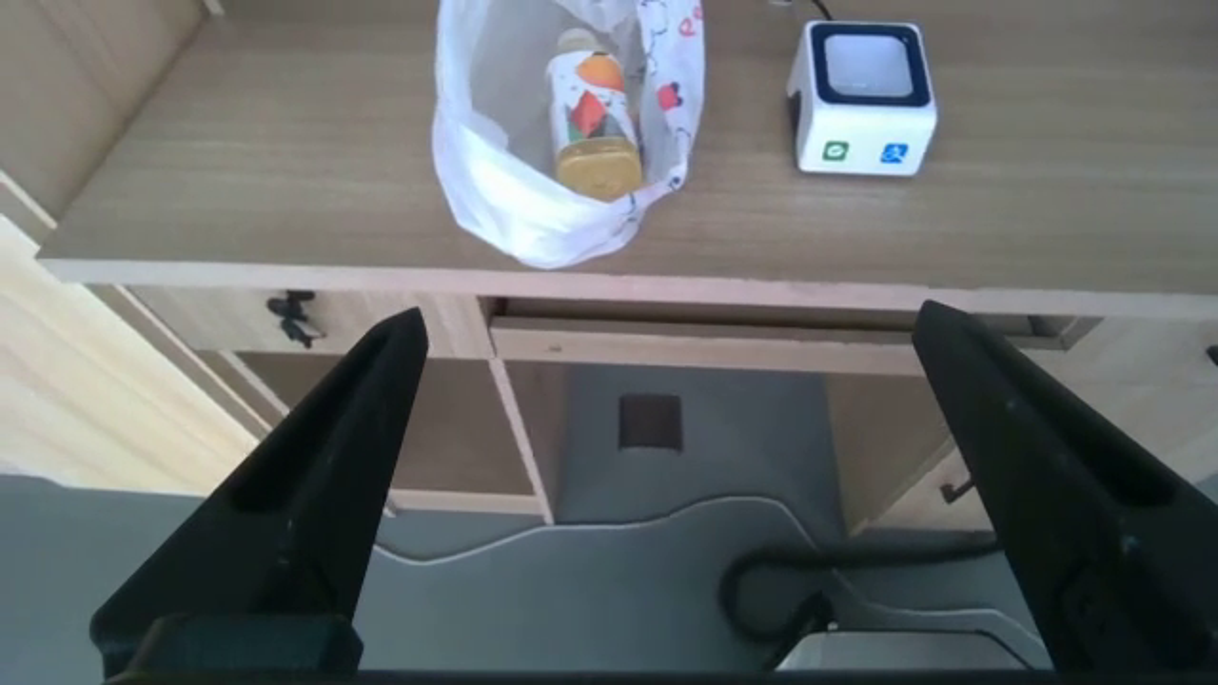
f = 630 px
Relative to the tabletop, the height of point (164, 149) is 0.00 meters.
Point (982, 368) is 0.26 meters above the tabletop.
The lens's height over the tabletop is 0.35 meters.
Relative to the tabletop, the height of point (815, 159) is 0.02 meters.
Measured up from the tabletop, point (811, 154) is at 0.02 meters.
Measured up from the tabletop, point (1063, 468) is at 0.27 meters.
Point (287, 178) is 0.00 meters above the tabletop.
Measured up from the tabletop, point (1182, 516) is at 0.28 meters.
